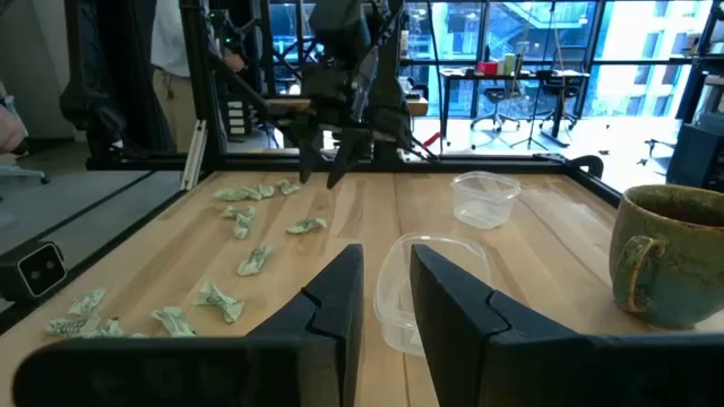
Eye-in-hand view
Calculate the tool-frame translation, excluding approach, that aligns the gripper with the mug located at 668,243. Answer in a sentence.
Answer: Move the gripper 9.3 inches right and 3.1 inches down.
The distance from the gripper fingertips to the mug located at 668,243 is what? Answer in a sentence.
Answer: I'd put it at 11.8 inches.
